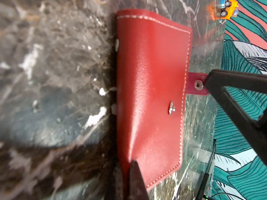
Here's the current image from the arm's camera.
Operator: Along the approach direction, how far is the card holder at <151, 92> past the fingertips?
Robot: 19 millimetres
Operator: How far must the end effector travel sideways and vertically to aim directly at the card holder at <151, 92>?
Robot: Right 15 millimetres, up 38 millimetres
